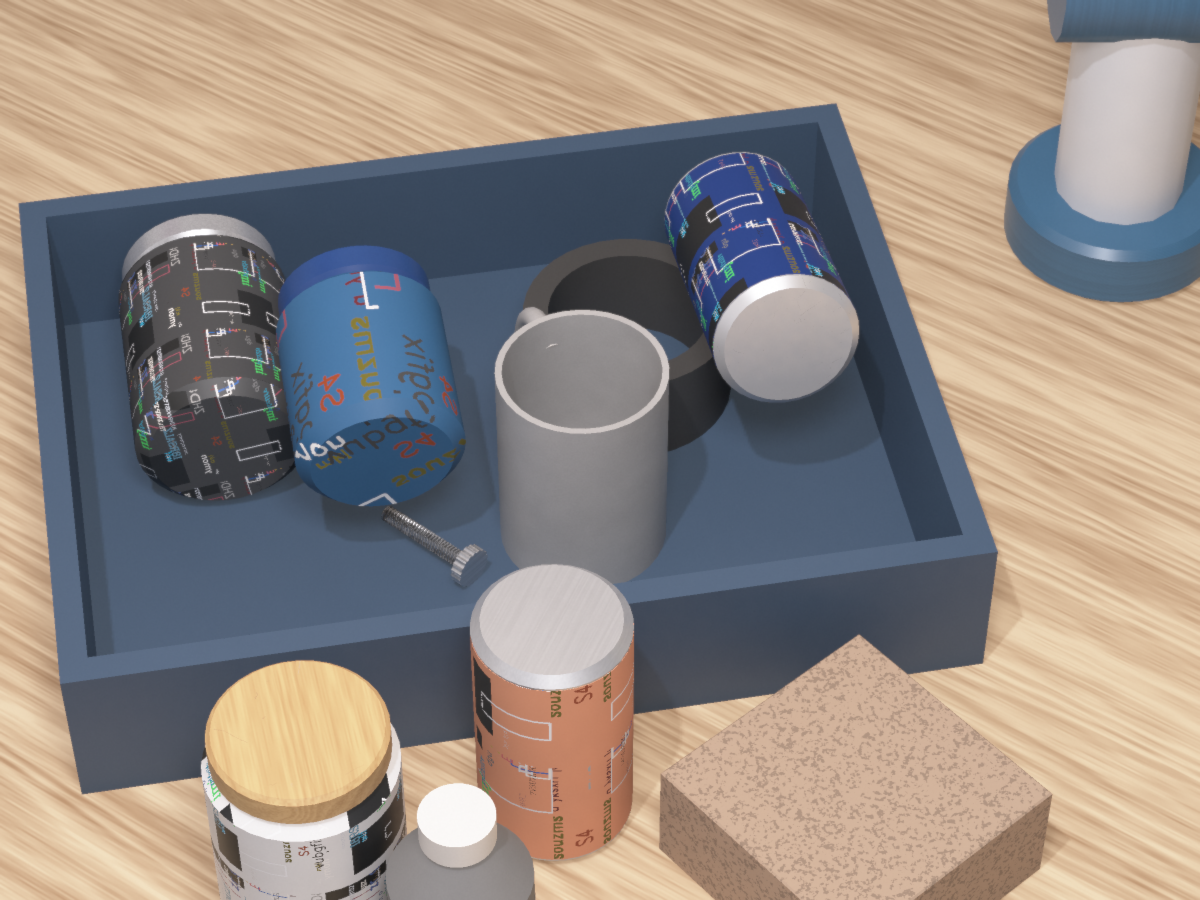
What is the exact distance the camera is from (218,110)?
168.0cm

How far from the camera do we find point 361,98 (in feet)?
5.533

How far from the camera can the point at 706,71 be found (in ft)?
5.581

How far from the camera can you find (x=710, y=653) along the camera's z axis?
4.526 feet

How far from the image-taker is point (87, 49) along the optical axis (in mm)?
1715

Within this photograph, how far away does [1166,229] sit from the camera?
5.130ft

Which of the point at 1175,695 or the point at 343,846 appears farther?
the point at 1175,695

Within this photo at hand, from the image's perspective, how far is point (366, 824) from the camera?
48.21 inches

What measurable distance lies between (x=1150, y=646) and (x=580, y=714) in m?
0.297

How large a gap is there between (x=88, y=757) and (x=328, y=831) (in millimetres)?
179

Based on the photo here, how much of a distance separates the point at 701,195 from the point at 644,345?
0.295 feet

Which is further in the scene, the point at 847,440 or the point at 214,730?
the point at 847,440

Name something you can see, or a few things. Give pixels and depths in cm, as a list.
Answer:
- jar [205,358]: 143.6 cm
- can [760,278]: 139.3 cm

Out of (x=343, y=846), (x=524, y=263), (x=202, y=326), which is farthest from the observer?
(x=524, y=263)

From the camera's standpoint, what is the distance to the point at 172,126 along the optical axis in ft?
5.483

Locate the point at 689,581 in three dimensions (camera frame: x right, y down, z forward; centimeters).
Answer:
(3.8, 5.6, 135.4)

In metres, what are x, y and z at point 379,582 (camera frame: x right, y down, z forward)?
(-0.100, 0.060, 1.449)

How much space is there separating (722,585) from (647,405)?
0.289 ft
